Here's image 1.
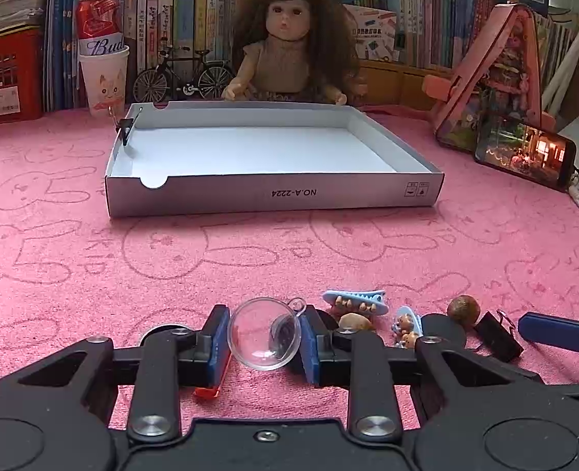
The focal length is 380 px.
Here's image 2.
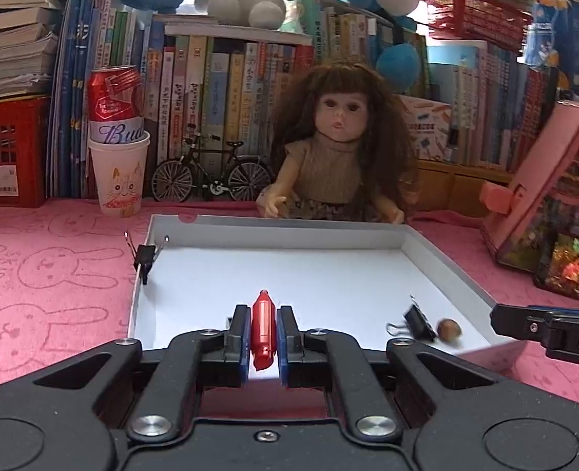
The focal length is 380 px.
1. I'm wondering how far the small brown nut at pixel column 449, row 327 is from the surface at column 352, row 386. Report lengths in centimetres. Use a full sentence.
As the crow flies, the surface at column 352, row 386 to the small brown nut at pixel column 449, row 327 is 26.8 cm.
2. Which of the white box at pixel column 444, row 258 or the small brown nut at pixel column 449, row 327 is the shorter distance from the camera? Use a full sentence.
From the camera's viewpoint, the closer of the white box at pixel column 444, row 258 and the small brown nut at pixel column 449, row 327 is the small brown nut.
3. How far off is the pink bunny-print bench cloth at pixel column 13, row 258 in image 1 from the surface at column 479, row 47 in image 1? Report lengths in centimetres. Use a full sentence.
The distance separating the surface at column 479, row 47 in image 1 and the pink bunny-print bench cloth at pixel column 13, row 258 in image 1 is roughly 64.6 cm.
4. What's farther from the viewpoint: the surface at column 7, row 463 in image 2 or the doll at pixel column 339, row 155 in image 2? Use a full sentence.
Seen from the camera, of the surface at column 7, row 463 in image 2 and the doll at pixel column 339, row 155 in image 2 the further one is the doll at pixel column 339, row 155 in image 2.
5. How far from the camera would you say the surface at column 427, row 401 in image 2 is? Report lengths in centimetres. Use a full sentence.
The surface at column 427, row 401 in image 2 appears at a camera distance of 7.0 cm.
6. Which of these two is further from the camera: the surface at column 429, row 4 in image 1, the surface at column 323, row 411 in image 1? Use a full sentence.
Of the surface at column 429, row 4 in image 1 and the surface at column 323, row 411 in image 1, the more remote from the camera is the surface at column 429, row 4 in image 1.
